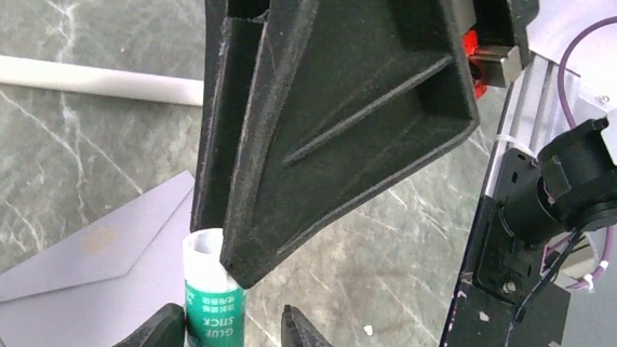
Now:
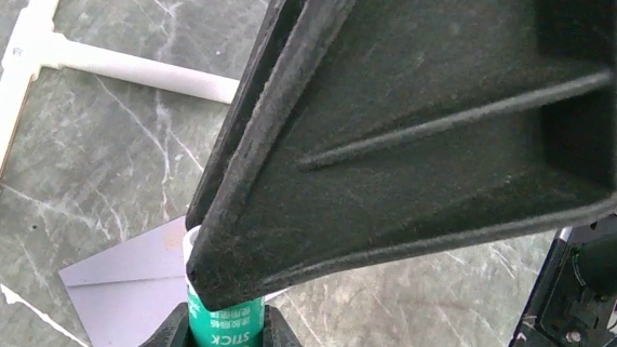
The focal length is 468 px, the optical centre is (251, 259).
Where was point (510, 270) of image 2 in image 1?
[442, 231]
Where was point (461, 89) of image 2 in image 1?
moved
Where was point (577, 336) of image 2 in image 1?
[513, 286]
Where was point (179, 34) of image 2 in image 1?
[80, 34]
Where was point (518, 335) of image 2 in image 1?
[458, 294]
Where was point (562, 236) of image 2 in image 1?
[487, 192]
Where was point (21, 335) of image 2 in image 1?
out of view
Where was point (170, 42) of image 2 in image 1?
[70, 44]
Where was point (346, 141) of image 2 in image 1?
moved
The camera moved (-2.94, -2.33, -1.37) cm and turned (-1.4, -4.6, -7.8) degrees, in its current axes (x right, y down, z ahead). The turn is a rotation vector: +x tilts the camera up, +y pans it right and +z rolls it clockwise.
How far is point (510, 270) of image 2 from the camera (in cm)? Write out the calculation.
Same point in image 1: (442, 231)
Lens distortion: small
Without the rotation = (442, 231) rotated by (1.4, 4.6, 7.8) degrees = (490, 248)
Shift in y = 248 - 270 = -22 px
Pixels from centre = 248 - 259 = -11 px
Depth = (focal length × move down - pixels from centre × move ahead) / shift = (468 × (-2.33) - (-11) × (-1.37)) / (-22) = (-1090.44 - 15.07) / (-22) = -1105.51 / (-22) = 50.3 cm
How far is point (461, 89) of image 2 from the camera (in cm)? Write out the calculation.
Same point in image 1: it moved, so can't triangulate
Depth ≈ 8.0 cm
